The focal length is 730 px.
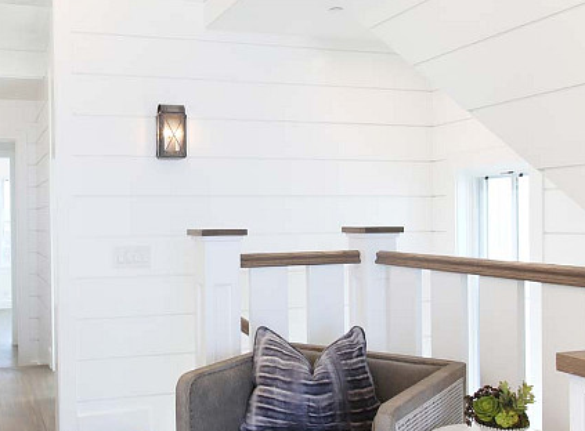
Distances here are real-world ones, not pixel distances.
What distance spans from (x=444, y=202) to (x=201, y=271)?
2.27 meters

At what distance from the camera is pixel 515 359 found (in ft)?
8.71

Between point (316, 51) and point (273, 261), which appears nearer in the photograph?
point (273, 261)

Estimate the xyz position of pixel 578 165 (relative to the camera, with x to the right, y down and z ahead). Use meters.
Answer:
(1.02, -0.18, 2.70)

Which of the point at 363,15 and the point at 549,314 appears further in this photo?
the point at 363,15

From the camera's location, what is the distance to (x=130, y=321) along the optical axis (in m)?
4.19

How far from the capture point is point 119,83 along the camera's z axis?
13.7ft

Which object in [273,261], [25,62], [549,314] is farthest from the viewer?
[25,62]

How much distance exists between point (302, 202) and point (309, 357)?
184 cm

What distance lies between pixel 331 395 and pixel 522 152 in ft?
3.93

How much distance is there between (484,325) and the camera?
2785 mm

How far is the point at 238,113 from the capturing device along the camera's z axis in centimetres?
449

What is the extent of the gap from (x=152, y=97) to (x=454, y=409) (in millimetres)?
2542

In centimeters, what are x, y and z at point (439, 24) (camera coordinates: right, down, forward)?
(59, -77, 303)

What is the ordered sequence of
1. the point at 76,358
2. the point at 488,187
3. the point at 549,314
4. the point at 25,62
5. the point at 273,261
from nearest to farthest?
1. the point at 549,314
2. the point at 273,261
3. the point at 76,358
4. the point at 488,187
5. the point at 25,62

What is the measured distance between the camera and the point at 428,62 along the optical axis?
3.20 metres

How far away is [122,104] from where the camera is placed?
13.7ft

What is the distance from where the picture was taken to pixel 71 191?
13.3ft

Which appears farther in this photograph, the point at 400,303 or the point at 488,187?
the point at 488,187

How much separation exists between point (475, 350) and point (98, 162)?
230 centimetres

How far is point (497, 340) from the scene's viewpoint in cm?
273

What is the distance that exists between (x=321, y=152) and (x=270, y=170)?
1.25 ft

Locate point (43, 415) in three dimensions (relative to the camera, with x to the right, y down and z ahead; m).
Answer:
(-1.63, 1.31, 4.67)
